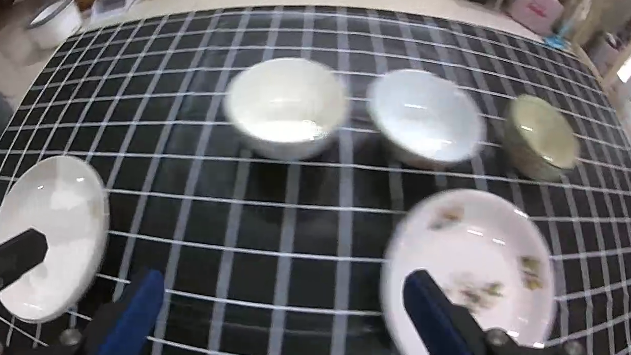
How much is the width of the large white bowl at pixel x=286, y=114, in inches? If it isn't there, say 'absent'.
4.5
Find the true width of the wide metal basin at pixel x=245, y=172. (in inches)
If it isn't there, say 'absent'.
absent
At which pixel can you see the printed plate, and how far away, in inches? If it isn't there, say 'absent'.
x=470, y=271, 9.5 in
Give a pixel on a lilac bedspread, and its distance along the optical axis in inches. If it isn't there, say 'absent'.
absent
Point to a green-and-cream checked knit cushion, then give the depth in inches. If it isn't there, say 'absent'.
absent
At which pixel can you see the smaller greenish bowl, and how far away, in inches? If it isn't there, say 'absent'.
x=540, y=137, 11.5 in
